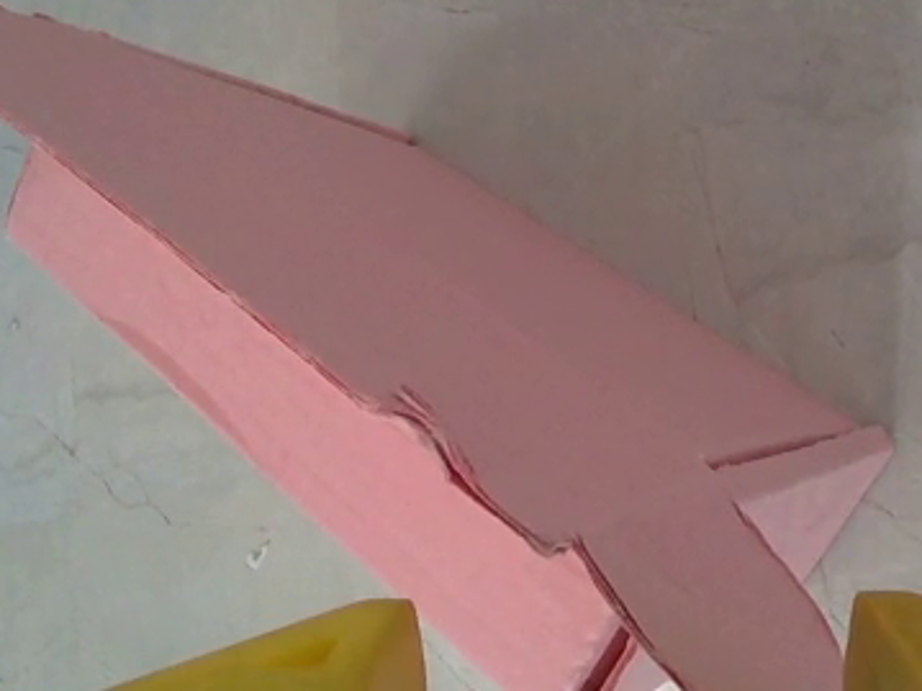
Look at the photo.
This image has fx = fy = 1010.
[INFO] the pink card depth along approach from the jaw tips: 1.4 centimeters.
